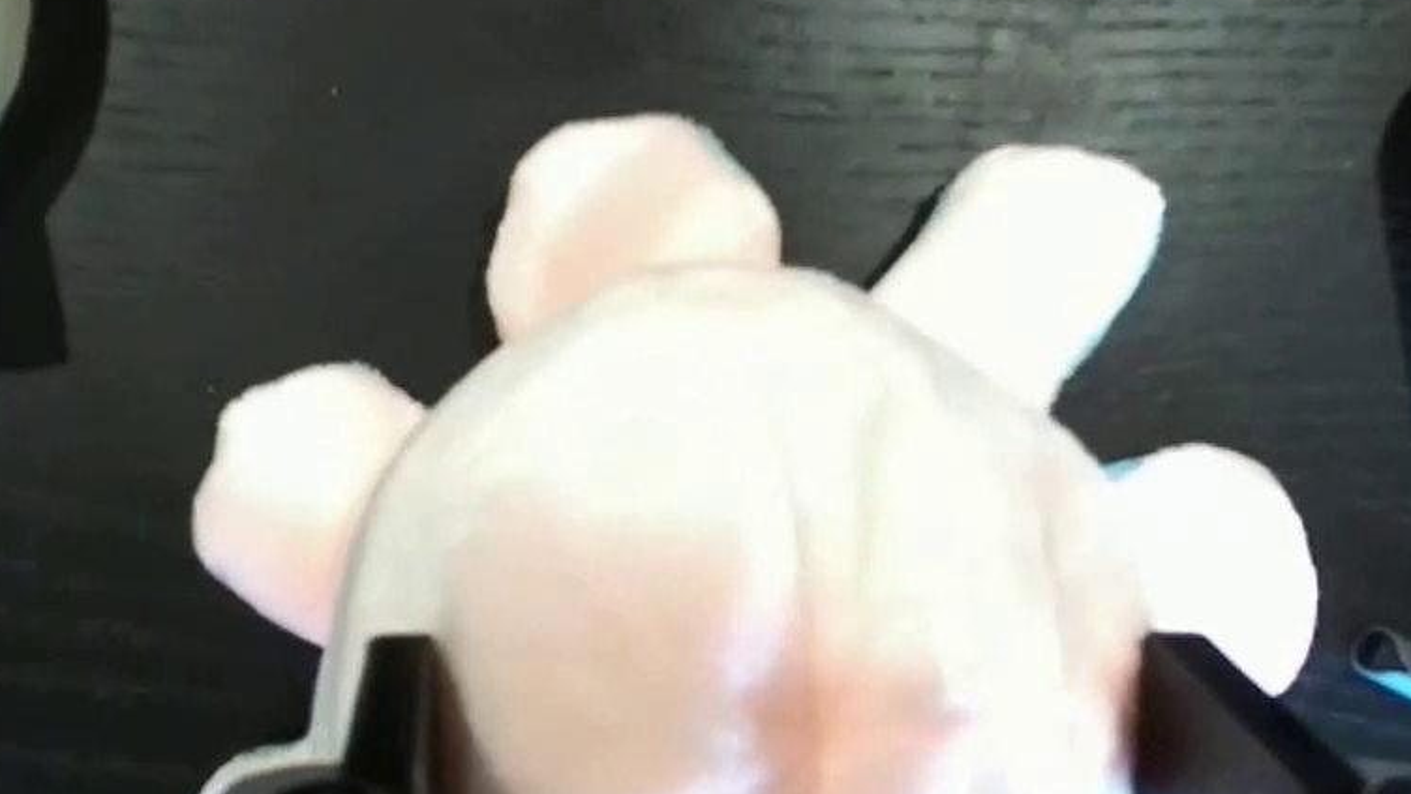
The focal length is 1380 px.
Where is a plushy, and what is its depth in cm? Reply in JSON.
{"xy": [680, 445], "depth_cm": 15.7}
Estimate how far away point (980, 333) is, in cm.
20.9
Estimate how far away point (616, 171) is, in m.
0.212
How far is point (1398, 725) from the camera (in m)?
0.231
